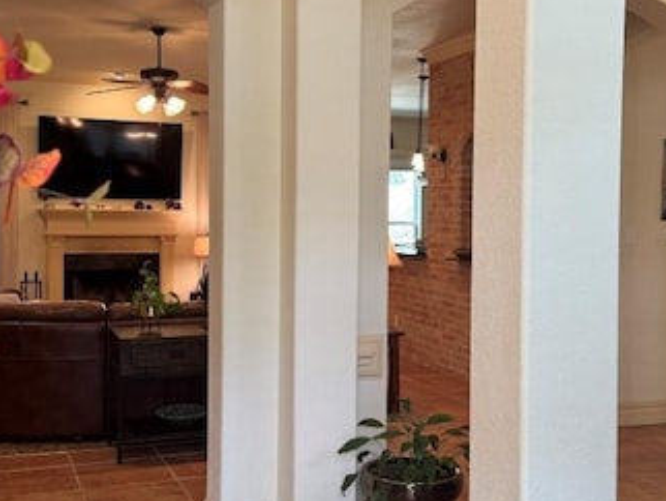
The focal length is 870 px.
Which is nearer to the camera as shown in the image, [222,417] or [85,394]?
[222,417]

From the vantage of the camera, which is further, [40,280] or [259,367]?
[40,280]

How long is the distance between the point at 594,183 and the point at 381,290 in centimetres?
194

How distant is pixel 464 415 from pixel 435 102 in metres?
3.01

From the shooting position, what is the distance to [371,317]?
3861mm

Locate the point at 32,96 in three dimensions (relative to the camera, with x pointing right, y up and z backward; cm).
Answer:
(-334, 172, -980)

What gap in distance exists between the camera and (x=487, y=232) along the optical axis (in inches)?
83.6

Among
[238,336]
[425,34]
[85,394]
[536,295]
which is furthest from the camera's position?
[425,34]

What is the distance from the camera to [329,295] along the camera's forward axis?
3585 millimetres

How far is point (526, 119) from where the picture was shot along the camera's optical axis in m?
1.96

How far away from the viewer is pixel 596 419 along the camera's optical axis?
2041 mm

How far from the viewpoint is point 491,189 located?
2098 millimetres

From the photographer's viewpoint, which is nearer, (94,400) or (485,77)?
(485,77)

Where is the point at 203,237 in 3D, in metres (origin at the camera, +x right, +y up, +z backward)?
(-1.53, 0.16, -10.47)

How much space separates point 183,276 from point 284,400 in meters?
7.40

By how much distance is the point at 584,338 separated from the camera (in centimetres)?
202

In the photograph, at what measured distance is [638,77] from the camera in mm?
6075

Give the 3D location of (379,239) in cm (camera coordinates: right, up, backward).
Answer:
(21, 5, -387)

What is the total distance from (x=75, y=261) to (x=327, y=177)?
24.4 ft

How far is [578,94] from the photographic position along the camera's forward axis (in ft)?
6.53

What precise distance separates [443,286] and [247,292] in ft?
15.0

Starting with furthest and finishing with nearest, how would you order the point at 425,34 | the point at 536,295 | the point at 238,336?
the point at 425,34 → the point at 238,336 → the point at 536,295

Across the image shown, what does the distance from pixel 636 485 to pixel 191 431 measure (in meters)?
2.61
